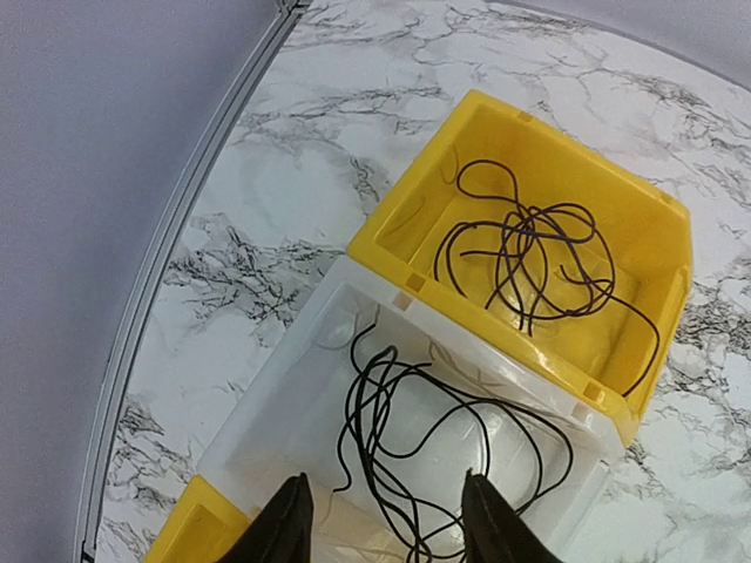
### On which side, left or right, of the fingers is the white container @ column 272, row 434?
left

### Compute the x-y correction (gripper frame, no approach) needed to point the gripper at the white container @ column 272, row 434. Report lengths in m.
left 0.053 and down 0.046

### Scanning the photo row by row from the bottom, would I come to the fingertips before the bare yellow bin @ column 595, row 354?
yes

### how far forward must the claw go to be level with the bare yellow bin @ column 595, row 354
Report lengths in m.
0.124

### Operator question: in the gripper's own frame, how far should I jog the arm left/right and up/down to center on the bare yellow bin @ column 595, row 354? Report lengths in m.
right 0.133 and down 0.044

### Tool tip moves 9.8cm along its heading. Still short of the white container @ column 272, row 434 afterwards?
no

